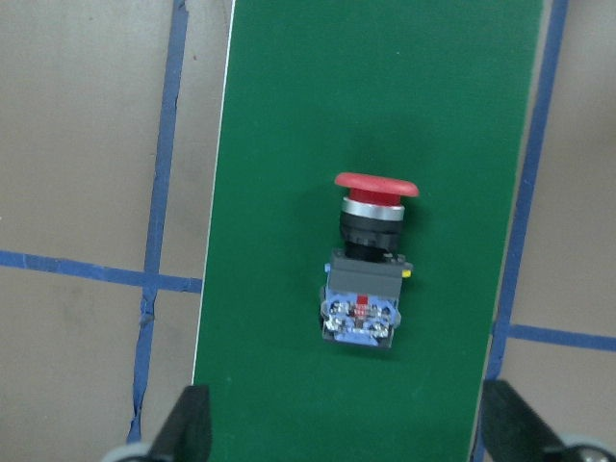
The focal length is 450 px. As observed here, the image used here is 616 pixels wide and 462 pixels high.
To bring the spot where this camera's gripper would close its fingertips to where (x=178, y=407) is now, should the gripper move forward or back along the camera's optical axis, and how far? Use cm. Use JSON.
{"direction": "back", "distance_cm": 3.2}

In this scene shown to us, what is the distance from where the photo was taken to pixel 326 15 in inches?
8.54

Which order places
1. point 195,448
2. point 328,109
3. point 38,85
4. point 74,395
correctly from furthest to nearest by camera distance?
point 74,395 → point 38,85 → point 328,109 → point 195,448

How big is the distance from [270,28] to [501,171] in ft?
0.440

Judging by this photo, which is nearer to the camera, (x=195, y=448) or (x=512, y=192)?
(x=195, y=448)

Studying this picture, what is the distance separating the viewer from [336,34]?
0.218 meters

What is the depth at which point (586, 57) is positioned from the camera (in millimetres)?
289

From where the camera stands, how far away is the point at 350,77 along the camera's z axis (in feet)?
0.721

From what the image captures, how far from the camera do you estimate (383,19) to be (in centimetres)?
21.8

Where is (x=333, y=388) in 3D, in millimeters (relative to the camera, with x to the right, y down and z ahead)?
(12, 83, 235)

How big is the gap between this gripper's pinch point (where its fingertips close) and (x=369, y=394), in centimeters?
8.3

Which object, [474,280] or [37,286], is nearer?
[474,280]

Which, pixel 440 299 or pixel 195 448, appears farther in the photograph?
pixel 440 299

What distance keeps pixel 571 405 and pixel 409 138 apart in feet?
0.761

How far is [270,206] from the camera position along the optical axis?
0.225 m

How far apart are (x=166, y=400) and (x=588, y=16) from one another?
38.0 cm

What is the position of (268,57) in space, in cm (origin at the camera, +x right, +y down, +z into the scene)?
(-2.0, -8.5, 21.8)

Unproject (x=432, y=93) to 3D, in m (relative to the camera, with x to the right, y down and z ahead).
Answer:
(0.061, -0.068, 0.221)

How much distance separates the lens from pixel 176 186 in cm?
29.6

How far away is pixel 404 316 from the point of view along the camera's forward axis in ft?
0.760

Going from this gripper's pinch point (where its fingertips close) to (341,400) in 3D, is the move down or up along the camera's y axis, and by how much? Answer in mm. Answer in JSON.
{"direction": "down", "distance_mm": 32}

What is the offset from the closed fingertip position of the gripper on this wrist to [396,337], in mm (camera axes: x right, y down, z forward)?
(33, -2, 73)

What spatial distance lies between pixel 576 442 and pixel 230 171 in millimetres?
302

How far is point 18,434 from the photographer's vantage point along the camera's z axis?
31.2 cm

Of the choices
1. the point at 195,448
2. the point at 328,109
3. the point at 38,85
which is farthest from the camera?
the point at 38,85

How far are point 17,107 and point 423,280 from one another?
277 mm

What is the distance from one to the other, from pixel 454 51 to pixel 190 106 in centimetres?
16.5
